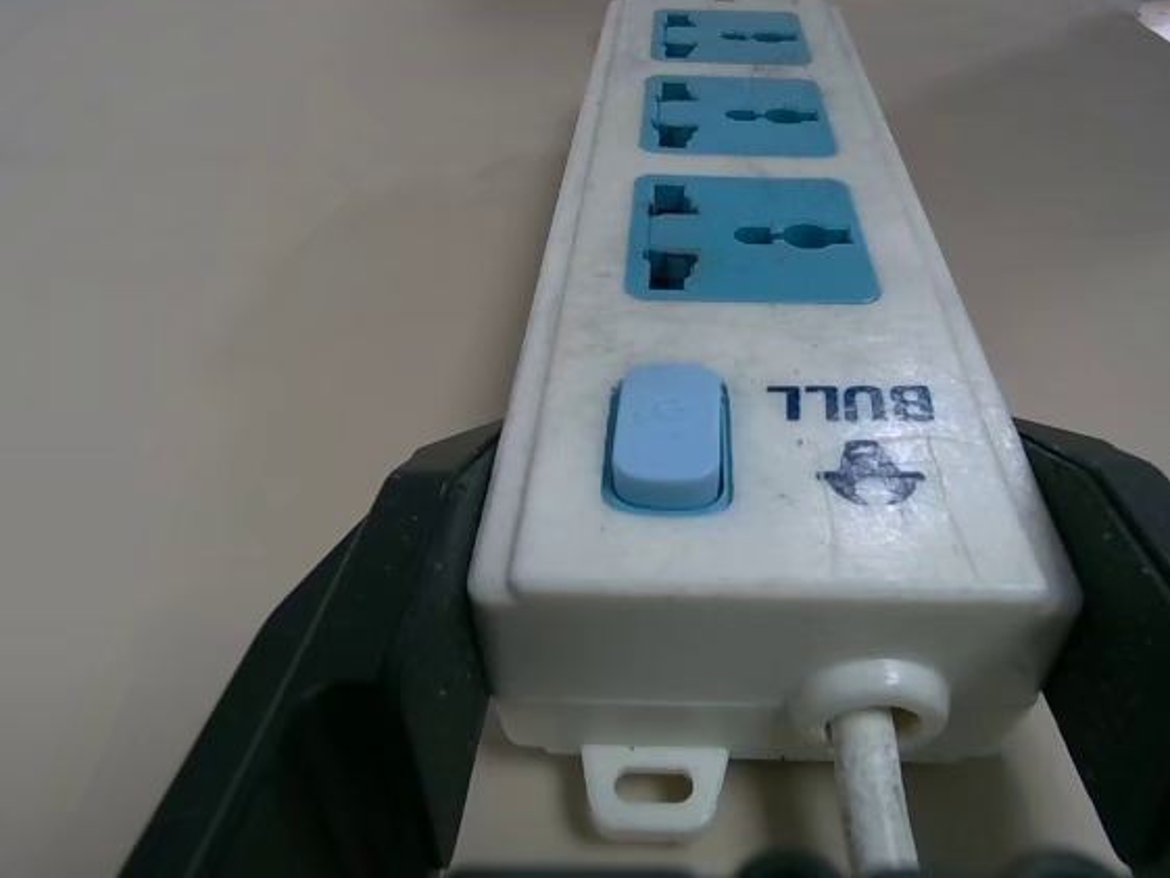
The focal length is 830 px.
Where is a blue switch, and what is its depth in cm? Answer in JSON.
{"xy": [670, 424], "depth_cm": 8.3}
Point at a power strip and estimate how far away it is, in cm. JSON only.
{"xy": [766, 524], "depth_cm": 7.8}
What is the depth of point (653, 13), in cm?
19.0
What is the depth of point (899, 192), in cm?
12.6
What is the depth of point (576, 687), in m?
0.082
